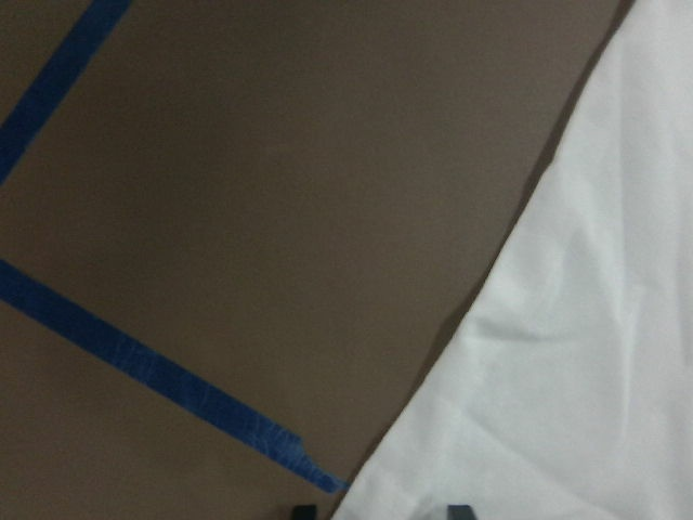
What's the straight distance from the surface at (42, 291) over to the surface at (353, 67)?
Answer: They're about 12cm apart.
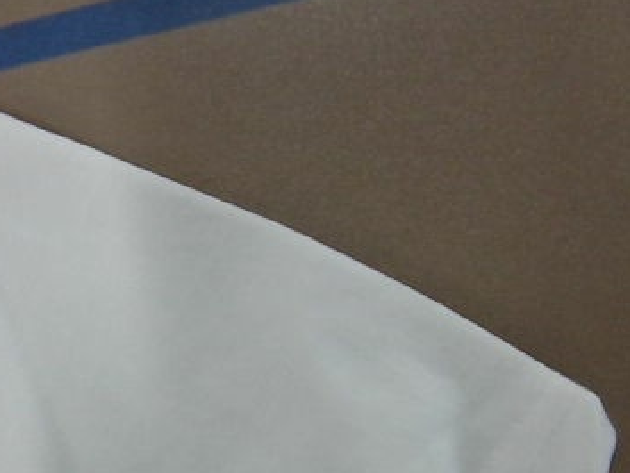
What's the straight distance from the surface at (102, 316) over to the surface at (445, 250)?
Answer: They're about 8cm apart.
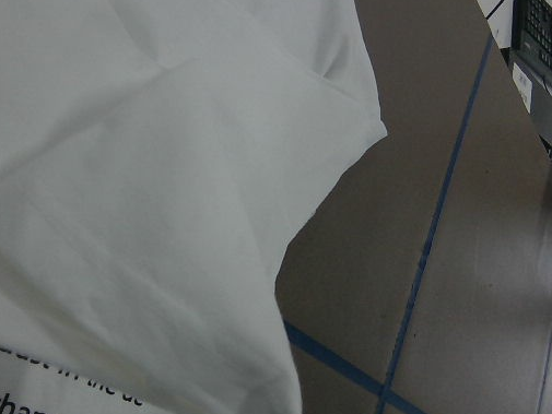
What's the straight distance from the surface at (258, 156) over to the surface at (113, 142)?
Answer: They're about 9cm apart.
